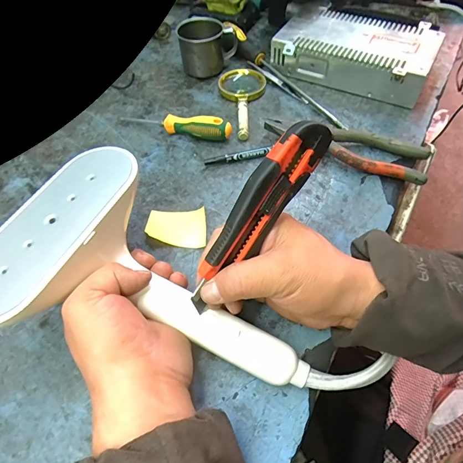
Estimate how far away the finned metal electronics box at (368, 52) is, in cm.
49.7
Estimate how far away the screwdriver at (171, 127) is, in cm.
44.4
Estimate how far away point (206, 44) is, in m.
0.484
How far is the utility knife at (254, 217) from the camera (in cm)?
25.5
